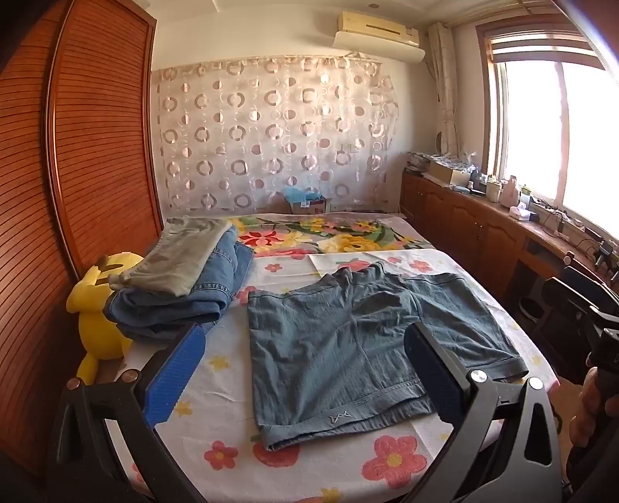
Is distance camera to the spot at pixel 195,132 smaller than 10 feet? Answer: Yes.
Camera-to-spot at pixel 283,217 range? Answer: 4.9 feet.
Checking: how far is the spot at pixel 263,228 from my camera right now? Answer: 4.5 feet.
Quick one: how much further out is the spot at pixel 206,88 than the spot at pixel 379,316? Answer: 3.9 feet.
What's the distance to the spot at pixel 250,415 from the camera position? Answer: 0.7 feet.
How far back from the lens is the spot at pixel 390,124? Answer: 6.2 feet.
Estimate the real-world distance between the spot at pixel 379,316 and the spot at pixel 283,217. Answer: 4.1 feet.
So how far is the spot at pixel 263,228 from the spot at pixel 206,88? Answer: 4.8 feet.
